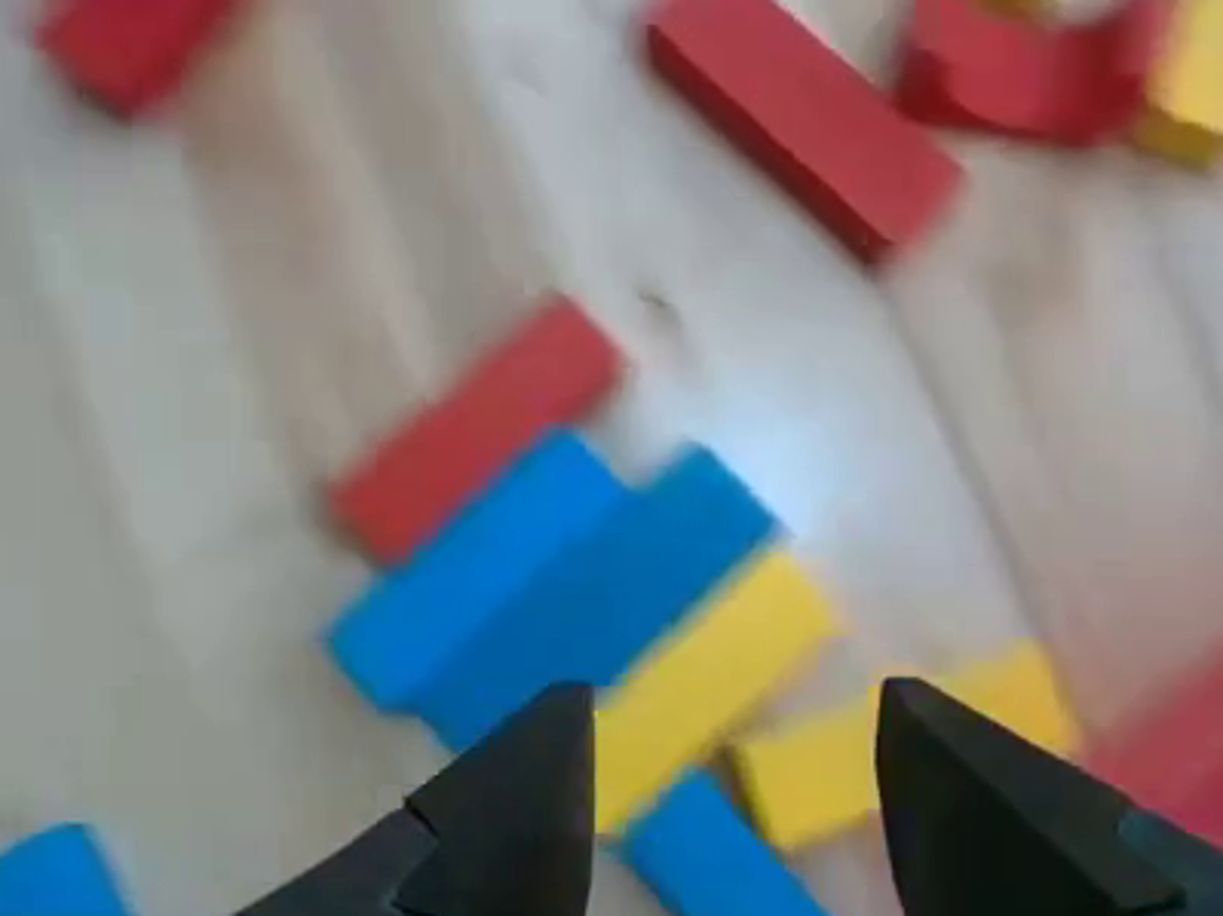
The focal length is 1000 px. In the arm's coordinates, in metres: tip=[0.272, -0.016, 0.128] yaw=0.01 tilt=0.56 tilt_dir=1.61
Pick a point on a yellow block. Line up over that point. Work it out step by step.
Yellow block: pixel (734, 654)
Where the gripper would land: (692, 746)
Error right in the picture ≈ 0.009 m
Error up in the picture ≈ 0.021 m
Picture right, in the arm's axes = (cos(yaw), sin(yaw)) = (cos(0.01), sin(0.01)) = (1.000, 0.010)
Picture up, in the arm's axes = (-sin(yaw), cos(yaw)) = (-0.010, 1.000)
Move = error right * picture right + error up * picture up = 0.009 * (1.000, 0.010) + 0.021 * (-0.010, 1.000) = (0.009, 0.021) m
Goal = tip + move = (0.272, -0.016) + (0.009, 0.021) = (0.281, 0.005) m
Distance to move = sqrt(0.009^2 + 0.021^2) = 0.023 m
Already lined up (within 0.02 m)? 0.023 >= 0.02, so no
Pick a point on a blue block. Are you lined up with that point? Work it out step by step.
Blue block: pixel (706, 868)
Where the gripper would land: (692, 746)
Error right in the picture ≈ 0.003 m
Error up in the picture ≈ -0.027 m
Picture right, in the arm's axes = (cos(yaw), sin(yaw)) = (cos(0.01), sin(0.01)) = (1.000, 0.010)
Picture up, in the arm's axes = (-sin(yaw), cos(yaw)) = (-0.010, 1.000)
Move = error right * picture right + error up * picture up = 0.003 * (1.000, 0.010) + (-0.027) * (-0.010, 1.000) = (0.003, -0.027) m
Goal = tip + move = (0.272, -0.016) + (0.003, -0.027) = (0.275, -0.043) m
Distance to move = sqrt(0.003^2 + (-0.027)^2) = 0.027 m
Lined up (within 0.02 m)? 0.027 >= 0.02, so no
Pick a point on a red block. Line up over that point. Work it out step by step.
Red block: pixel (777, 90)
Where the gripper would land: (692, 746)
Error right in the picture ≈ 0.022 m
Error up in the picture ≈ 0.163 m
Picture right, in the arm's axes = (cos(yaw), sin(yaw)) = (cos(0.01), sin(0.01)) = (1.000, 0.010)
Picture up, in the arm's axes = (-sin(yaw), cos(yaw)) = (-0.010, 1.000)
Move = error right * picture right + error up * picture up = 0.022 * (1.000, 0.010) + 0.163 * (-0.010, 1.000) = (0.020, 0.163) m
Goal = tip + move = (0.272, -0.016) + (0.020, 0.163) = (0.292, 0.147) m
Distance to move = sqrt(0.020^2 + 0.163^2) = 0.164 m
Already lined up (within 0.02 m)? 0.164 >= 0.02, so no
